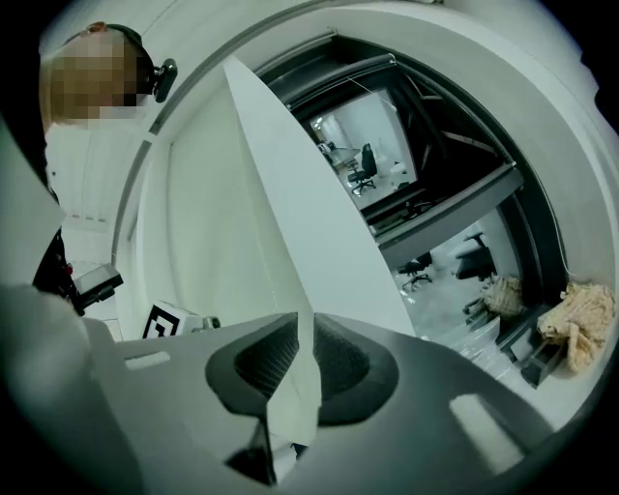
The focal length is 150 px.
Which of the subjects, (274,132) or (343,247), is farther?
(274,132)

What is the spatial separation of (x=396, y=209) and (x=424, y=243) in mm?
684

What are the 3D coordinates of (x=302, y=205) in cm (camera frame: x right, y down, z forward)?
(-0.8, -4.2, 15.9)

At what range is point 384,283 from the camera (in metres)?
0.129

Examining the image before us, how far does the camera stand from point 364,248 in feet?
0.444

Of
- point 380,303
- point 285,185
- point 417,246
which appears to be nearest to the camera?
point 380,303

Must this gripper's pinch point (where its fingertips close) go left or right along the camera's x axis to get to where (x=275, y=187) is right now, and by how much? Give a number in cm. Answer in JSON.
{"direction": "left", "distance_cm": 3.6}

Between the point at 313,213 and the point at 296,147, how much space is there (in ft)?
0.323

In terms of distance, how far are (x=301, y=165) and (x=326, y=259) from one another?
0.381 ft

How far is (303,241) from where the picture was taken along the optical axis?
15.4 cm

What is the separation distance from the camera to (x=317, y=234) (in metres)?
0.149

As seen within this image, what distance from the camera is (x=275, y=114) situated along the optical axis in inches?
7.72

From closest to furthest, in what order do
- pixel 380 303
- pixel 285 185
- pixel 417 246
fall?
1. pixel 380 303
2. pixel 285 185
3. pixel 417 246

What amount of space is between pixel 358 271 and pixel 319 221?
6.3 cm

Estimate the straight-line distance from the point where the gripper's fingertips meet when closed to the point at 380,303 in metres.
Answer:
0.078

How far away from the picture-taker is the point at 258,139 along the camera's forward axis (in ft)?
0.653

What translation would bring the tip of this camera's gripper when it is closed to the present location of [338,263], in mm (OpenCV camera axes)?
(36, -33, 35)

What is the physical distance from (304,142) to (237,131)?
1.309 feet

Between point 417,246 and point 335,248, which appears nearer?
point 335,248

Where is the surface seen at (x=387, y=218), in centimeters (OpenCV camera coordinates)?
(54.4, -17.5, 94.1)

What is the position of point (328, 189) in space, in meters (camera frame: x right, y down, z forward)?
(0.020, -0.058, 0.151)

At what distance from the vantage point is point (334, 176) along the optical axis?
0.150m

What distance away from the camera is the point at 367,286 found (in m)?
0.131

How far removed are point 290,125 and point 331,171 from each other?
11.3cm

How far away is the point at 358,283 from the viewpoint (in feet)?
0.436

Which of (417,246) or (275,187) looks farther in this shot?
(417,246)
